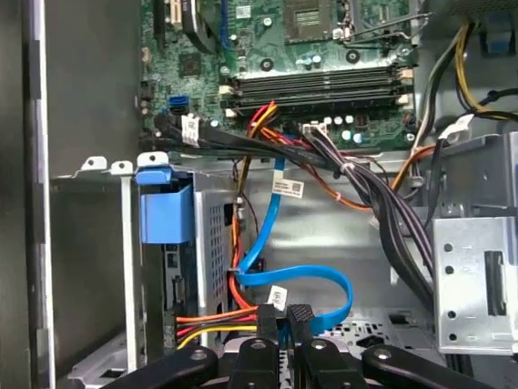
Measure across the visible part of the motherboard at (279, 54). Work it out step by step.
Actual size ≈ 24.7 cm
Edges: (142, 52), (416, 56)
Size in the image = √((416 - 142)² + (56 - 52)²) = 274 px
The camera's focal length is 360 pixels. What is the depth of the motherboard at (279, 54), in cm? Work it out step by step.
Distance = focal length × actual size / size in the image = 360 × 24.7 / 274 = 32.5 cm
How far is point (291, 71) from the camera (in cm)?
32.1
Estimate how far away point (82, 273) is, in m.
0.236
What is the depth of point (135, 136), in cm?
32.5
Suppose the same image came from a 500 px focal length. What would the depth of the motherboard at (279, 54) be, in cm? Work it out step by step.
Distance = focal length × actual size / size in the image = 500 × 24.7 / 274 = 45.1 cm
